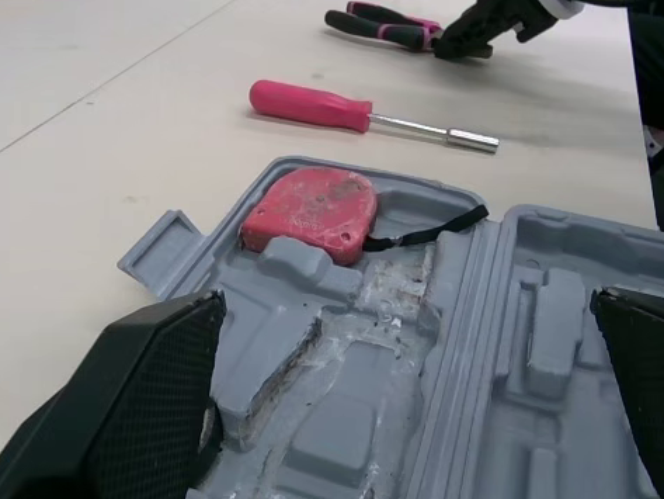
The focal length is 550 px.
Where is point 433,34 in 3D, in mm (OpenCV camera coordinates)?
(88, -187, 478)

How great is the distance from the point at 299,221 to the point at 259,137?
0.420 ft

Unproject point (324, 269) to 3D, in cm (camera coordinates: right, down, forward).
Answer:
(-0.3, 0.9, 25.1)

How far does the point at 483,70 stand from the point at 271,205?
272 millimetres

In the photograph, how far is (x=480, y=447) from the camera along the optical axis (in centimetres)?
18.2

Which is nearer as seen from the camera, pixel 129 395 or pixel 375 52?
pixel 129 395

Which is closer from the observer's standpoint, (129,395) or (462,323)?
(129,395)

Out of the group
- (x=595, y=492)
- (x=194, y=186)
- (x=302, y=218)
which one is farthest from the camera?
(x=194, y=186)

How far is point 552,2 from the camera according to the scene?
15.24 inches

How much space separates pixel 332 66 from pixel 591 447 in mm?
361

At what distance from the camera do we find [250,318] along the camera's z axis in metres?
0.235

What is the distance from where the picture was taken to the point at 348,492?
0.594ft

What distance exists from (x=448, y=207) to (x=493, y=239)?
0.035 m

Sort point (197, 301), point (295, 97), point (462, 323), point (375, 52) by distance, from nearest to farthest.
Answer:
point (197, 301) → point (462, 323) → point (295, 97) → point (375, 52)

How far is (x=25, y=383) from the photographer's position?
0.226m

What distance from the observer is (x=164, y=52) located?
0.478m

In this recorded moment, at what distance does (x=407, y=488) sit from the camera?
17.3 centimetres

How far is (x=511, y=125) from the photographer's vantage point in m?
0.388

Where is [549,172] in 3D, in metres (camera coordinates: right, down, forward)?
(0.138, -0.049, 0.343)

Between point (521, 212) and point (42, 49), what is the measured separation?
0.423m

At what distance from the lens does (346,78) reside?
443 mm

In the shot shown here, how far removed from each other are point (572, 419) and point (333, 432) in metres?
0.088
